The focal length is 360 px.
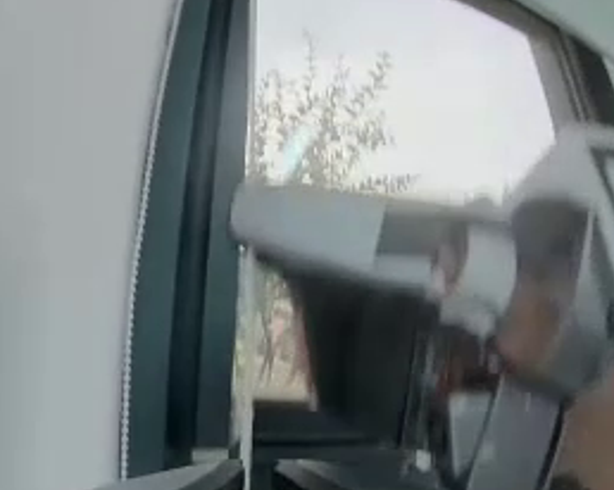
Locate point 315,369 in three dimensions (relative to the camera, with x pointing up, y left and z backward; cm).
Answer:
(-5.6, -0.5, -15.6)

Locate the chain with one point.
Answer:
(248, 167)

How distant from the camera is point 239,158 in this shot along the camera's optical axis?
34.0cm

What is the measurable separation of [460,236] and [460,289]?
18 mm

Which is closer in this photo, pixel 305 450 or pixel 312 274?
pixel 312 274

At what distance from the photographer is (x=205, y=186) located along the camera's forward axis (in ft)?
1.056

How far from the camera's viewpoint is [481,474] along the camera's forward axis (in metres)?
0.113

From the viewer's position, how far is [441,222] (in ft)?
0.409

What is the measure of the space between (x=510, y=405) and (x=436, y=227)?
0.071m

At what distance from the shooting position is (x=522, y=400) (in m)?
0.119

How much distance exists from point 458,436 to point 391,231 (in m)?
0.079

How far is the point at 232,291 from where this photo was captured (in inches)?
12.20

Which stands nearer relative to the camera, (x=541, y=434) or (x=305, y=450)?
(x=541, y=434)

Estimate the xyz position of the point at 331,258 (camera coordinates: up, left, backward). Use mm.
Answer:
(-4, -9, -122)

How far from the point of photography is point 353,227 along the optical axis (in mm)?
125

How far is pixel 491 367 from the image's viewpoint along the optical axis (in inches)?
4.81

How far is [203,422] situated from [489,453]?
0.772 feet
